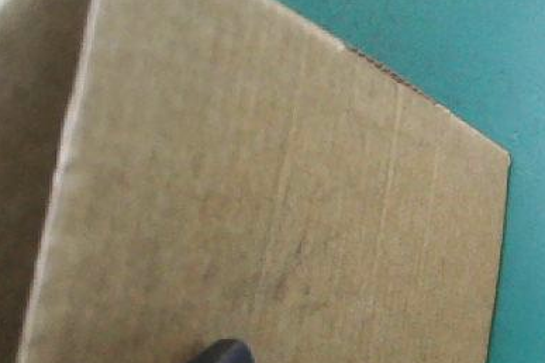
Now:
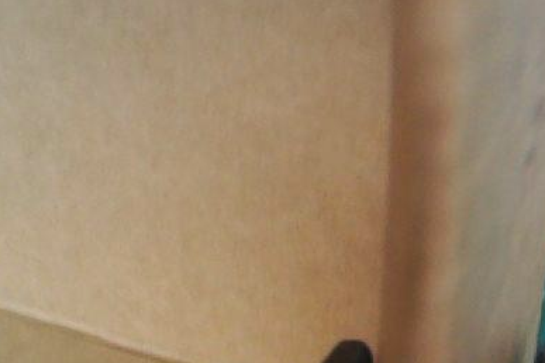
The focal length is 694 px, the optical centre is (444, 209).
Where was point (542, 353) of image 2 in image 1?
on the gripper
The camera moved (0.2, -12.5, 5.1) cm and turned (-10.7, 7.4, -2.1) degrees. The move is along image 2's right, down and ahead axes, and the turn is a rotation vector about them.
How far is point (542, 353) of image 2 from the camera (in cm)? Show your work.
In image 1: it moves with the camera, so can't triangulate
Depth by eye ≈ 11.4 cm
